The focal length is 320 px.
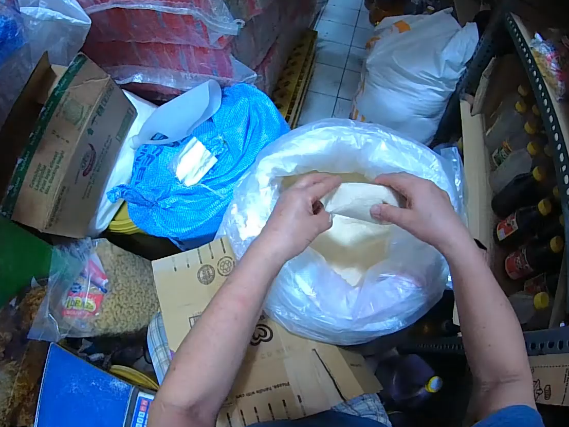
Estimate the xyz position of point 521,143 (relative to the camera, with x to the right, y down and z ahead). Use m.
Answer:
(0.563, -0.162, 0.580)

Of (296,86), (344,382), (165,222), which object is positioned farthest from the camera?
(296,86)

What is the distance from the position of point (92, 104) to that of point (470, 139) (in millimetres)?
862

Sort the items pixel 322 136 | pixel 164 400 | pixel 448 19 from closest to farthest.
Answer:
pixel 164 400 → pixel 322 136 → pixel 448 19

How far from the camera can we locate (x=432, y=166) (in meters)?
0.459

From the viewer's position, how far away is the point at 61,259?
20.44 inches

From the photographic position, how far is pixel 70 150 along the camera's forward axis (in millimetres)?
484

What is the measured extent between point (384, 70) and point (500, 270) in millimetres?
641

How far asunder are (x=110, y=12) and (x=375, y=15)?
1363 mm

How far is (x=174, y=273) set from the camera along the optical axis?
532 millimetres

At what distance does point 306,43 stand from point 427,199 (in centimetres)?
99.3

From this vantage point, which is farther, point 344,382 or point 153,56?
point 153,56

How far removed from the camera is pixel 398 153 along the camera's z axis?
0.473 m

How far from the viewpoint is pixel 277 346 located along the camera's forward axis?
0.450 metres

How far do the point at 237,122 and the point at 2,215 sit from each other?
48.2 cm

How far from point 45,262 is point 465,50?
45.69 inches

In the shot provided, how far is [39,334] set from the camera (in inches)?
18.49

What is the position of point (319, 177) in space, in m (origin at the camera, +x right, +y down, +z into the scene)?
(0.046, -0.047, 0.412)

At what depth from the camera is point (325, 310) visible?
1.403 ft

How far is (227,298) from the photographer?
324 mm

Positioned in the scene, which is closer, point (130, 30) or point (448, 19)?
point (130, 30)

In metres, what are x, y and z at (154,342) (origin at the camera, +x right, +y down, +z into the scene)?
(-0.229, 0.231, 0.497)
